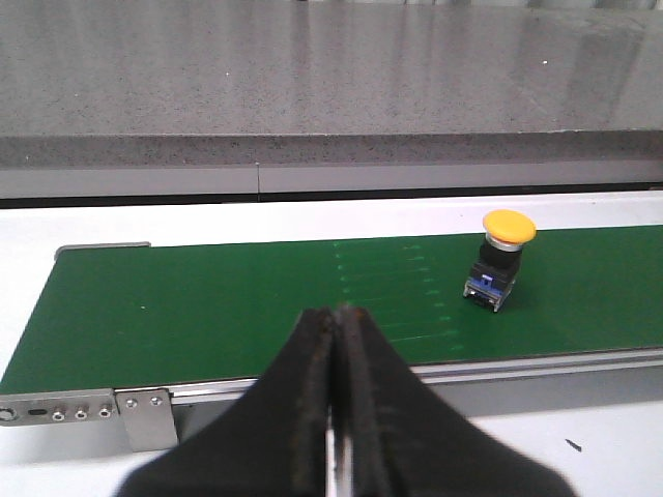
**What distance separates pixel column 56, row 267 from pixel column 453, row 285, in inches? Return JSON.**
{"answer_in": 13.1}

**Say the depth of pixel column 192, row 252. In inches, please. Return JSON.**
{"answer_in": 17.8}

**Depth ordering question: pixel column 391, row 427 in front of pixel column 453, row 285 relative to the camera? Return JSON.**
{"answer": true}

